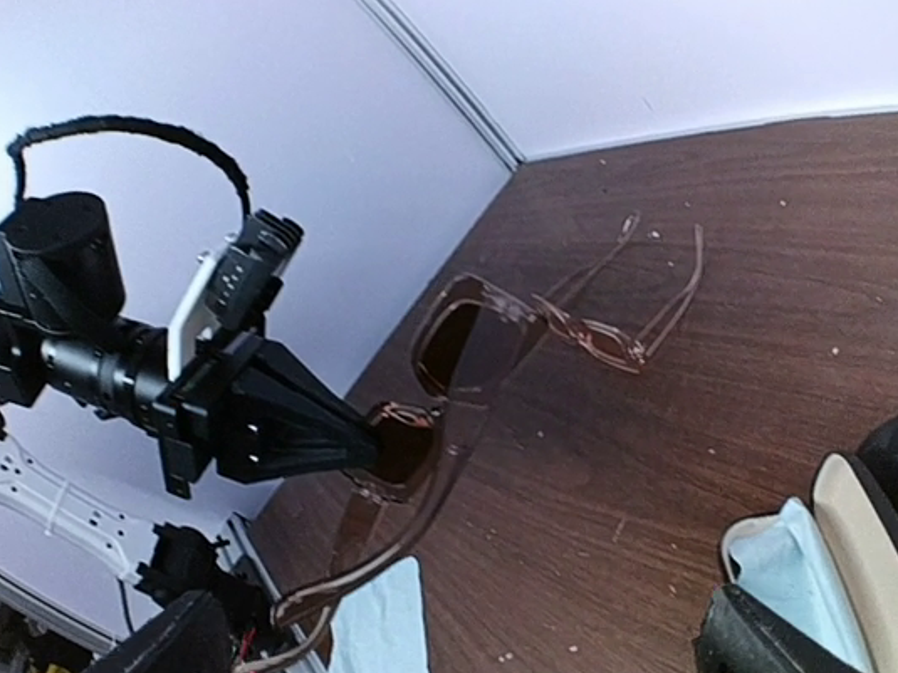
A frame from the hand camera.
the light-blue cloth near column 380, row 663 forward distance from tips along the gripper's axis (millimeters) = 203
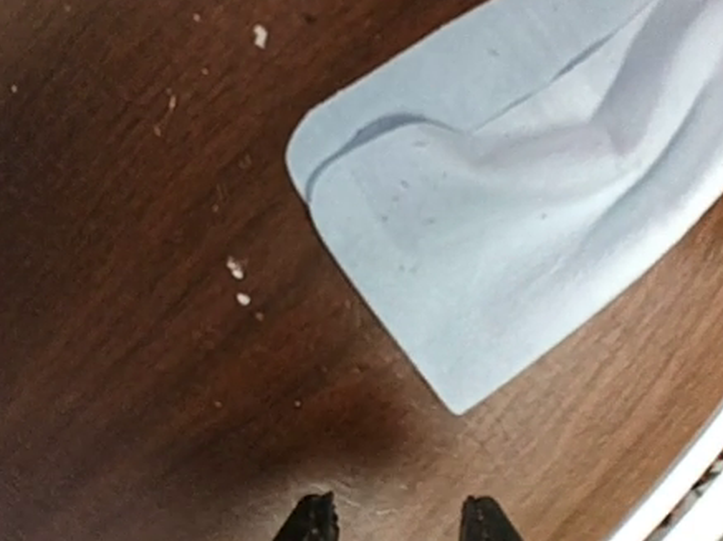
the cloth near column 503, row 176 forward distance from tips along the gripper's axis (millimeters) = 49
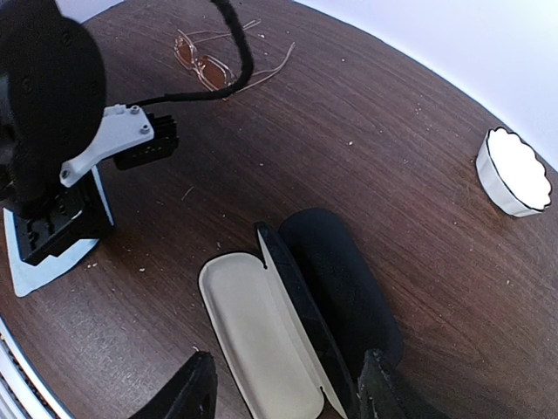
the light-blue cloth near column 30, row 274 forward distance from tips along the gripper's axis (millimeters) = 110
